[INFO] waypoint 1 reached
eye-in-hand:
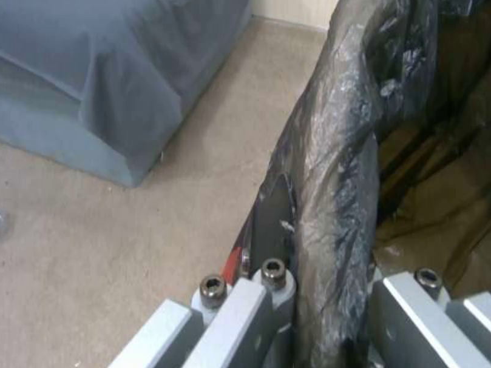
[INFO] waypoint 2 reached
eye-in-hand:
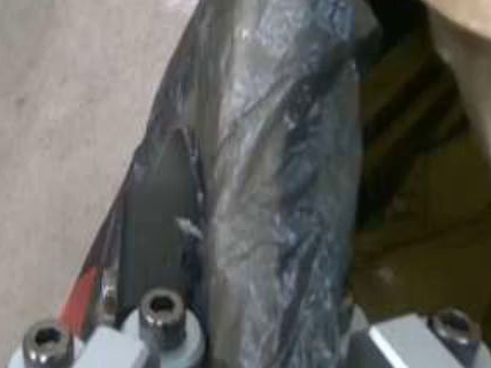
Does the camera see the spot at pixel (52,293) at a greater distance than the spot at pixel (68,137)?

No.

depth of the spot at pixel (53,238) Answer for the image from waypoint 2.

54.4 cm.

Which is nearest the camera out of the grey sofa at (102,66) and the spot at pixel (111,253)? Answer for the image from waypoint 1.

The grey sofa at (102,66).

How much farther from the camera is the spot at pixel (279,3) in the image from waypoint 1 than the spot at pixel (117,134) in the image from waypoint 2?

51.0 cm.

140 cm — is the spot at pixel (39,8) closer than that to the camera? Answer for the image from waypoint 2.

Yes.

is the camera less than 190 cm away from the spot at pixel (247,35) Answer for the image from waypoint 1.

Yes.

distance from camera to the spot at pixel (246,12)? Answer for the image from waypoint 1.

103.5 cm.

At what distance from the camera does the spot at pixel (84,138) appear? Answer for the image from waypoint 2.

60.8 cm.

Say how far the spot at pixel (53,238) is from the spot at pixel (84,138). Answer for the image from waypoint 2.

10.4 cm.

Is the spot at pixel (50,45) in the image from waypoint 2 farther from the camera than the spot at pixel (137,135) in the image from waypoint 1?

Yes.

